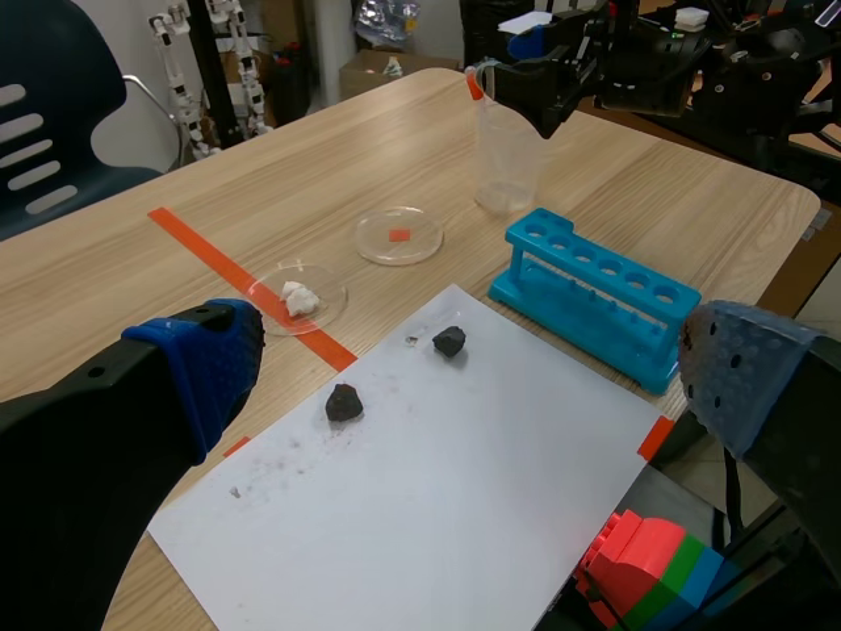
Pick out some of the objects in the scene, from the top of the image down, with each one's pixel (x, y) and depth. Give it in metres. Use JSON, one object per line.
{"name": "cardboard box", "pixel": [364, 72], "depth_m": 2.066}
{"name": "dark blue chair", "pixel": [59, 78], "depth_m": 0.964}
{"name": "clear plastic beaker", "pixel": [510, 153], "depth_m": 0.507}
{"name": "clear petri dish", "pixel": [394, 235], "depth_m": 0.530}
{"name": "clear petri dish", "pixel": [325, 283], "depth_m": 0.480}
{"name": "white chunk", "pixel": [304, 301], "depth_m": 0.449}
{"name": "blue test tube rack", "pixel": [630, 316], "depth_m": 0.431}
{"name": "black rock", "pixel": [450, 341], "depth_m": 0.407}
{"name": "black rock", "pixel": [344, 404], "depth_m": 0.372}
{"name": "white paper sheet", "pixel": [459, 472], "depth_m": 0.346}

